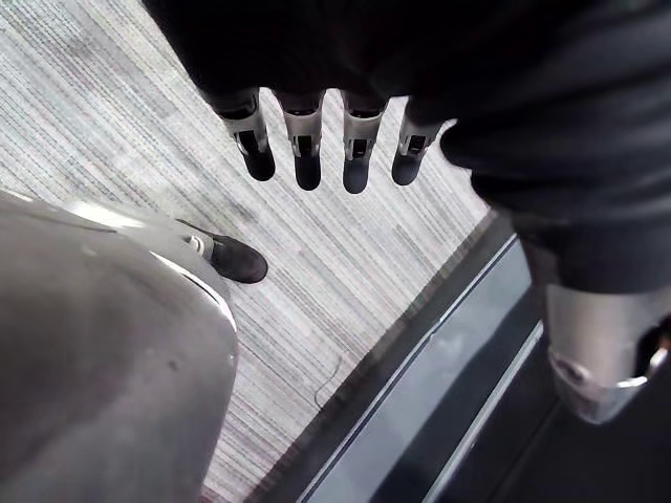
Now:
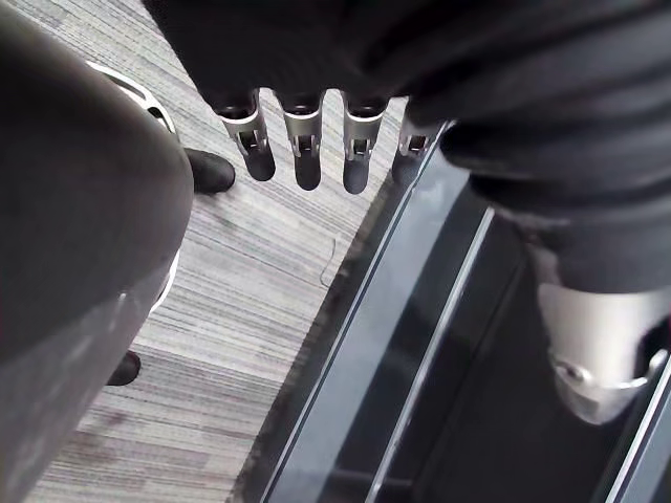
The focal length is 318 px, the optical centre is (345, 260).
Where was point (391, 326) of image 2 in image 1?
[376, 480]
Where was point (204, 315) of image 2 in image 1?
hidden
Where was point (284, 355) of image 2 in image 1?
[250, 474]
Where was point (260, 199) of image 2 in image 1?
[282, 299]
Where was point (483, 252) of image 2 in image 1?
[493, 418]
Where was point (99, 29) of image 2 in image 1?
[197, 128]
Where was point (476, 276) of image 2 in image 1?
[481, 444]
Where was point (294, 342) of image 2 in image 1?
[265, 461]
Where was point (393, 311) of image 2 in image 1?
[383, 463]
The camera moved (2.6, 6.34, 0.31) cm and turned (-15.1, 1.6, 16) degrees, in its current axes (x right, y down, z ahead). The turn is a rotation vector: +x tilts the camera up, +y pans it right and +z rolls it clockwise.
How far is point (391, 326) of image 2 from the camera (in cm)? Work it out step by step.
Match in image 1: (376, 480)
Lens distortion: small
Corrected for the turn = (376, 480) rotated by (15.1, -1.6, -16) degrees = (405, 360)
Shift in y = 360 - 326 = 34 px
Pixels from centre = 360 - 260 = 100 px
Depth = (focal length * move down - pixels from centre * move ahead) / shift = (318 * 6.34 - 100 * 0.31) / 34 = (2016.12 - 31) / 34 = 1985.12 / 34 = 58.4 cm
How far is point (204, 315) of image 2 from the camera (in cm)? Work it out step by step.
Match in image 1: hidden, so can't triangulate
Depth: about 58.6 cm
